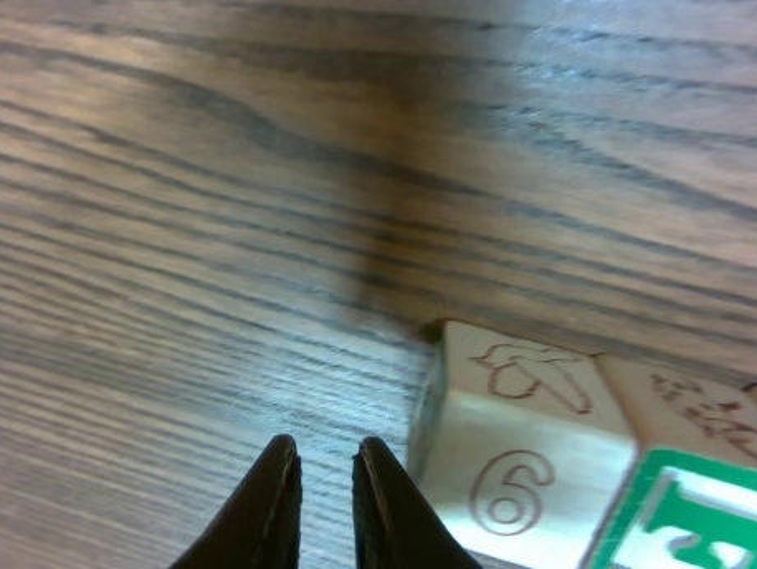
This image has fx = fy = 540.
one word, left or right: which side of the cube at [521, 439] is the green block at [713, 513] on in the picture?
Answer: Right.
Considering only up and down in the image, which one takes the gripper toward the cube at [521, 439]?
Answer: Up.
